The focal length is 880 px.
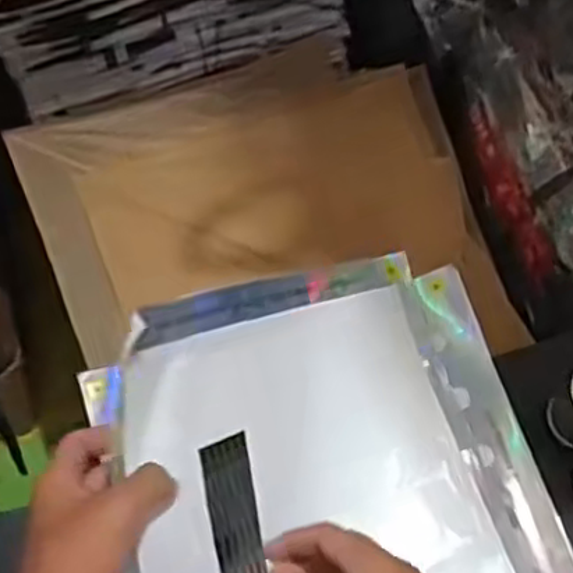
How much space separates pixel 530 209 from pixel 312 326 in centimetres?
31.7

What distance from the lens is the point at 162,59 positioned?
3.255 ft

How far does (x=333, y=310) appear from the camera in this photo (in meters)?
0.717

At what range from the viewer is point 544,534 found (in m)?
0.656

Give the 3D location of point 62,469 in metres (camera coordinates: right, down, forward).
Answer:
(-0.135, 0.110, 0.521)

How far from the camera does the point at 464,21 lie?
3.114ft

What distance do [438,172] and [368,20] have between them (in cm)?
34.1

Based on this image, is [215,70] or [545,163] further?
[215,70]

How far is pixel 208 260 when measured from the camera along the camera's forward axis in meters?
0.869

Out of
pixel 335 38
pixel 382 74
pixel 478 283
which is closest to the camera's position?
pixel 478 283

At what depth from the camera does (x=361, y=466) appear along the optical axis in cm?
68.3

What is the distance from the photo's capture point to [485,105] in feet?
3.067

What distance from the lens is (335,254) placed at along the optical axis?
88.7cm

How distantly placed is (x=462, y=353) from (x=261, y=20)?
0.461m

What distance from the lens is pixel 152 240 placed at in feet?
2.828

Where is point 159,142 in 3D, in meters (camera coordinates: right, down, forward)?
(-0.129, -0.143, 0.927)

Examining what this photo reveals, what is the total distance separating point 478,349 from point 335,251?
0.213 m

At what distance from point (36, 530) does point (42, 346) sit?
0.841 m

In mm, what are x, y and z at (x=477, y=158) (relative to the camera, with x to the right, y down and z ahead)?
(205, -134, 962)

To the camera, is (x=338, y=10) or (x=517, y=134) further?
(x=338, y=10)

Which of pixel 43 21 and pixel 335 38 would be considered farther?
pixel 335 38

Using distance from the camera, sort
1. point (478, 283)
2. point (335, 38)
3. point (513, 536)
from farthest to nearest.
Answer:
1. point (335, 38)
2. point (478, 283)
3. point (513, 536)

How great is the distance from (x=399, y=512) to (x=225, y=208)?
36.3cm
